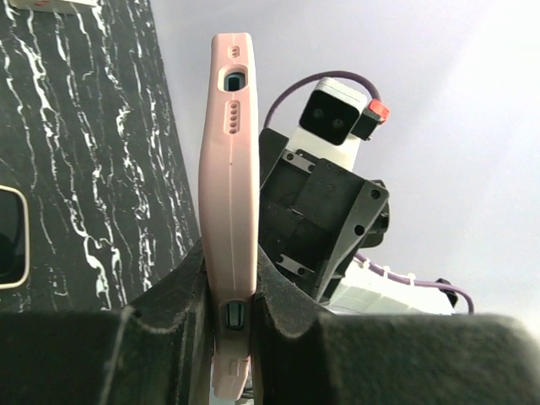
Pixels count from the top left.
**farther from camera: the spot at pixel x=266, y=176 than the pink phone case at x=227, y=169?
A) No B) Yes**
B

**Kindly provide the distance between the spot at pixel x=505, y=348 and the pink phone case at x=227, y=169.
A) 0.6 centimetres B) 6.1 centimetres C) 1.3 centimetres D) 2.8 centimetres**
B

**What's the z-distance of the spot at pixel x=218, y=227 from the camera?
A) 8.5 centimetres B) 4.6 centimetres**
A

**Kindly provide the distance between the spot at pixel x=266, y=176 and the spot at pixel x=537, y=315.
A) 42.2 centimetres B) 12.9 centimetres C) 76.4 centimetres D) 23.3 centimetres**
C

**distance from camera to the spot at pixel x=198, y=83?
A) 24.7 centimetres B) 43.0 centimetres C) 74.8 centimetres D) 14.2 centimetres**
C

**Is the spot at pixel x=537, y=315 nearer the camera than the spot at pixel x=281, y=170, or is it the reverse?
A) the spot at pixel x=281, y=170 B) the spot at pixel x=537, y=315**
A

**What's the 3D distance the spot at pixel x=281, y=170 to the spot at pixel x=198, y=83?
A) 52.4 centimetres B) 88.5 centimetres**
A

